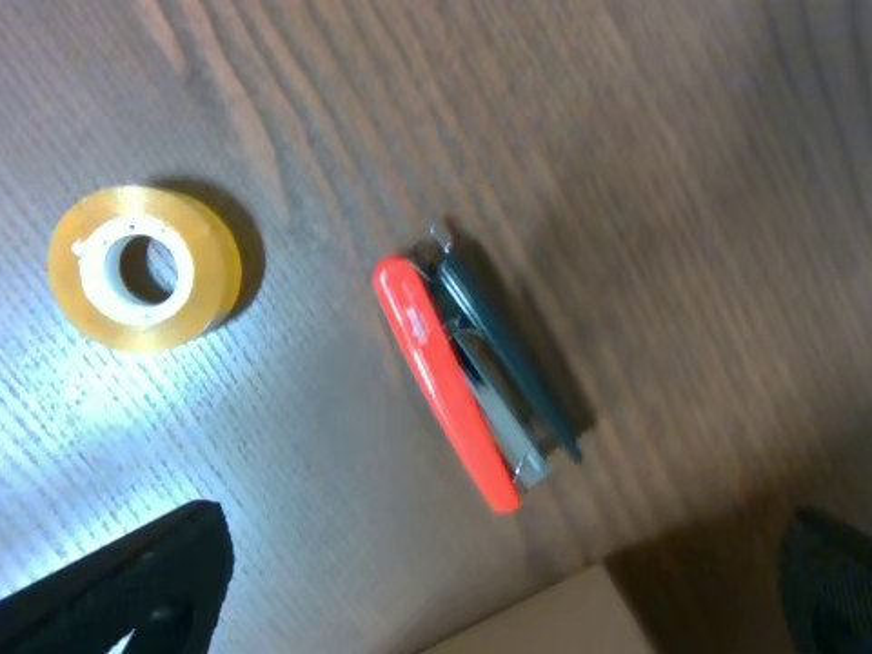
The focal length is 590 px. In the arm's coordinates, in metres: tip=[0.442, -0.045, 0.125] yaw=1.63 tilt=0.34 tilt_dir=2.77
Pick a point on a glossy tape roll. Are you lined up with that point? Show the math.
Glossy tape roll: pixel (124, 215)
Spot straight below the gripper: (447, 375)
Gap right in the picture ≈ -0.104 m
Gap up in the picture ≈ 0.054 m
Picture right, in the arm's axes = (cos(yaw), sin(yaw)) = (cos(1.63), sin(1.63)) = (-0.059, 0.998)
Picture up, in the arm's axes = (-sin(yaw), cos(yaw)) = (-0.998, -0.059)
Move = gap right × picture right + gap up × picture up = -0.104 × (-0.059, 0.998) + 0.054 × (-0.998, -0.059) = (-0.048, -0.107) m
Goal = tip + move = (0.442, -0.045) + (-0.048, -0.107) = (0.394, -0.152) m
Length of the move = √((-0.048)² + (-0.107)²) = 0.117 m
Lined up (within 0.02 m)? 0.117 ≥ 0.02, so no
